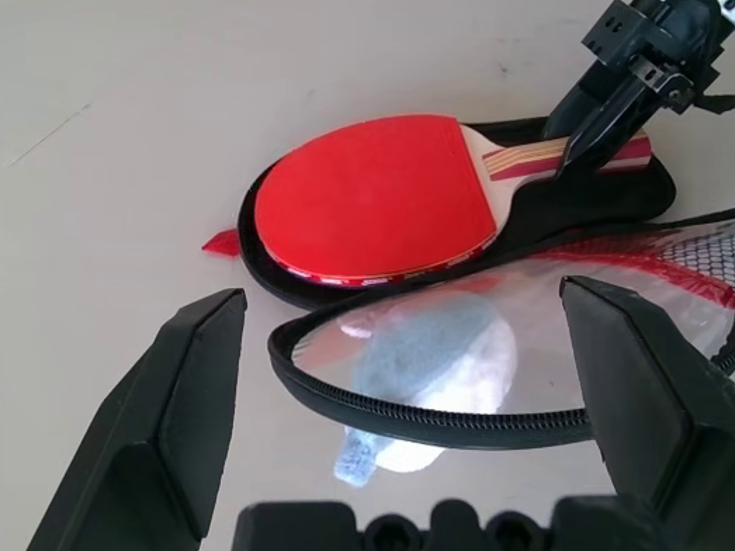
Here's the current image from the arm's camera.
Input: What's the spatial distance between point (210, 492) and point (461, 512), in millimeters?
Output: It's about 50 millimeters.
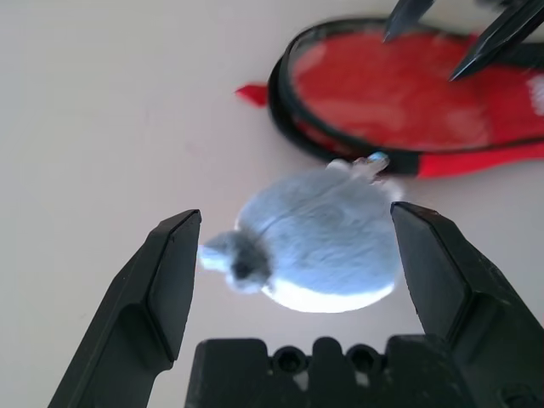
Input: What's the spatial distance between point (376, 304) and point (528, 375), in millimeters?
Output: It's about 132 millimeters.
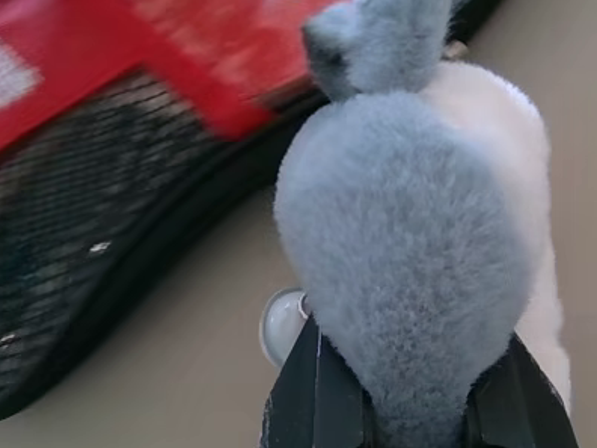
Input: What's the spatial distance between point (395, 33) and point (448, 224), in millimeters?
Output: It's about 30 millimeters.
